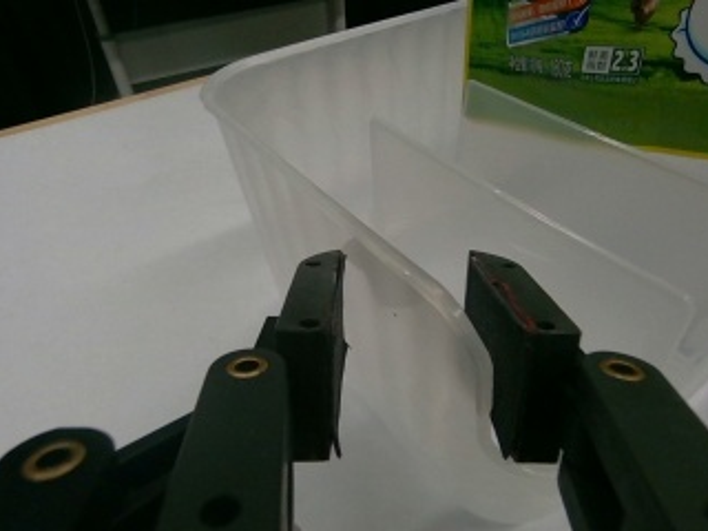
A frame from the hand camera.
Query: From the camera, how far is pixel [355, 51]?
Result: 17.6 centimeters
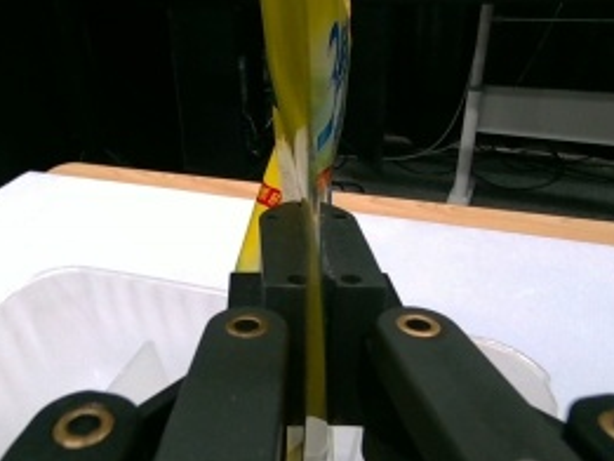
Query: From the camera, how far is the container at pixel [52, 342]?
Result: 24.3 centimeters
